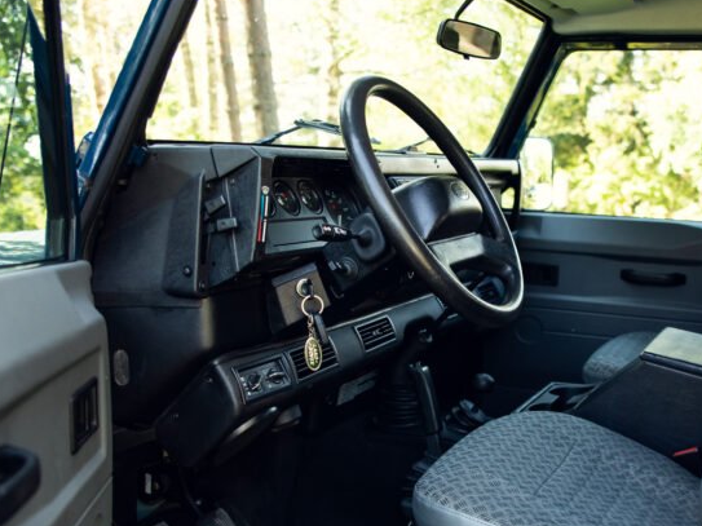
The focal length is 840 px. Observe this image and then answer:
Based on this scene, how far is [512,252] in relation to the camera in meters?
2.19

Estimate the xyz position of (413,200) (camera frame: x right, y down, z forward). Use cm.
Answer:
(15, -14, 198)

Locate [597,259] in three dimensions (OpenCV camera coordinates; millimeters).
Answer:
(981, -18, 3273)

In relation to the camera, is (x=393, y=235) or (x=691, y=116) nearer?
(x=393, y=235)

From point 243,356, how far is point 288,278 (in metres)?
0.21

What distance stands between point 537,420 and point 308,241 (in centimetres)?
70

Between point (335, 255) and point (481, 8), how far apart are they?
152 cm

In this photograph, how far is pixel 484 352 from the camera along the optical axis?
337 cm

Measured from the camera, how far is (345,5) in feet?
27.5

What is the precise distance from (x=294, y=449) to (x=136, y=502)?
577 mm

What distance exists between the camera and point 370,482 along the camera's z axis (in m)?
2.62

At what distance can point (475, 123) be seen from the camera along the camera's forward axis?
476 centimetres

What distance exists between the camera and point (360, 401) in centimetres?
262

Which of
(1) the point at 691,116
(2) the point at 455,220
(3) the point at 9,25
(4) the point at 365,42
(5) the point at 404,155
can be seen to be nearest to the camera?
(3) the point at 9,25

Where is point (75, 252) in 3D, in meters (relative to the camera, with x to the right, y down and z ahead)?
(-0.46, -0.01, 1.50)

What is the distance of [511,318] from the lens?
1892 mm

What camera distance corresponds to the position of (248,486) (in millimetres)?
2479

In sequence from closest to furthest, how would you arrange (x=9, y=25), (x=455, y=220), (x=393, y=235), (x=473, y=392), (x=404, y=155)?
(x=9, y=25)
(x=393, y=235)
(x=455, y=220)
(x=404, y=155)
(x=473, y=392)

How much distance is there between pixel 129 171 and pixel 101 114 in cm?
15

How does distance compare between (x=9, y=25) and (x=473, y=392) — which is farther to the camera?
(x=473, y=392)

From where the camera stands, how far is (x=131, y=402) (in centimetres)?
194

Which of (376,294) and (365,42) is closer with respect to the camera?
(376,294)

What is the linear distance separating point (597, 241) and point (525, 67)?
797 millimetres
